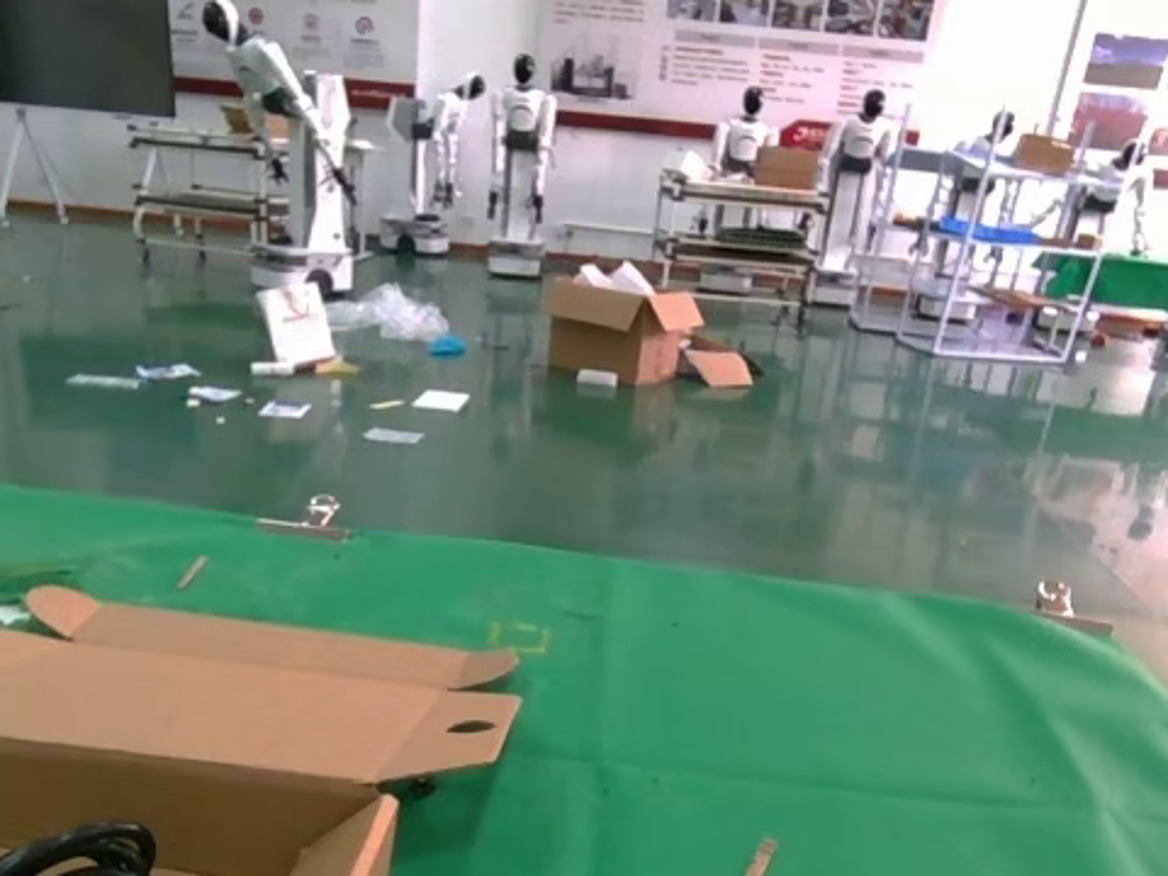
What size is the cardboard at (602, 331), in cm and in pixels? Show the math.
Real span: about 57.2 cm
Edges: (552, 326), (680, 341)
Span in pixels = sqrt((680 - 552)^2 + (341 - 326)^2) = 129 px
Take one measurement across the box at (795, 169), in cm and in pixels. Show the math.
Real span: about 34.6 cm
Edges: (758, 167), (818, 171)
Span in pixels = sqrt((818 - 758)^2 + (171 - 167)^2) = 60 px
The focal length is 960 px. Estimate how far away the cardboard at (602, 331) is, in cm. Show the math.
Distance from the camera = focal length * real span / span in pixels = 960 * 57.2 / 129 = 425.7 cm
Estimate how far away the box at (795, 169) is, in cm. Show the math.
Distance from the camera = focal length * real span / span in pixels = 960 * 34.6 / 60 = 553.6 cm
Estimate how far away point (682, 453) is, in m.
3.479
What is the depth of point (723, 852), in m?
0.453
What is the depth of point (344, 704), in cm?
49.9
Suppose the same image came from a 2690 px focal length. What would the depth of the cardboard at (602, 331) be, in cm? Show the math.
Distance from the camera = focal length * real span / span in pixels = 2690 * 57.2 / 129 = 1192.8 cm
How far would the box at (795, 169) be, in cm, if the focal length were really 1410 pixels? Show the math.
Distance from the camera = focal length * real span / span in pixels = 1410 * 34.6 / 60 = 813.1 cm
